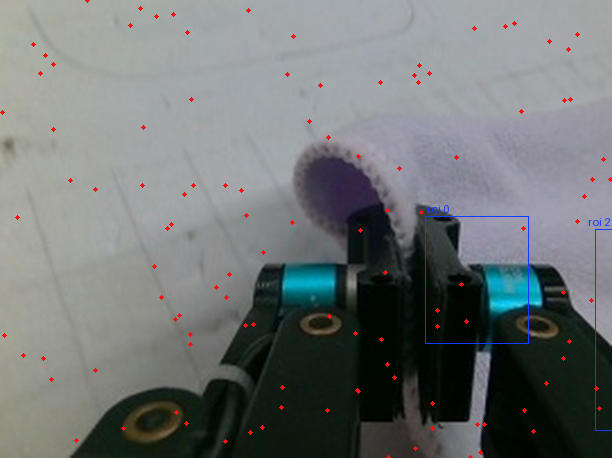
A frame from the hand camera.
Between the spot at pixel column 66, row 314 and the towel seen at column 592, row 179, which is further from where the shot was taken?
The towel seen at column 592, row 179.
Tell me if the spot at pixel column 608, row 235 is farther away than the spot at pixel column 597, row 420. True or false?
True.
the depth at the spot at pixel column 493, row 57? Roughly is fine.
Around 20 centimeters.
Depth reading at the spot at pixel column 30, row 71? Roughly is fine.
Around 15 centimeters.
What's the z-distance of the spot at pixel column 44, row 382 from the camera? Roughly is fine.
Around 10 centimeters.
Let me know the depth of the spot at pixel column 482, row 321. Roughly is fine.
Around 8 centimeters.
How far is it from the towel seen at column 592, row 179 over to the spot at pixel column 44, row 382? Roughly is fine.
Around 18 centimeters.
